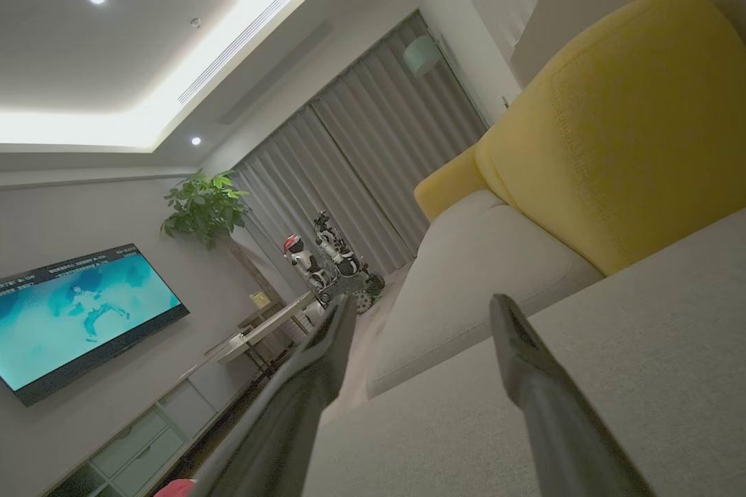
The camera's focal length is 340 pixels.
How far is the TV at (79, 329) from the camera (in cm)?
217.4
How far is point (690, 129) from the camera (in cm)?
48.3
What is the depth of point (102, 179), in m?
2.771
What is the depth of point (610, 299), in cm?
40.9
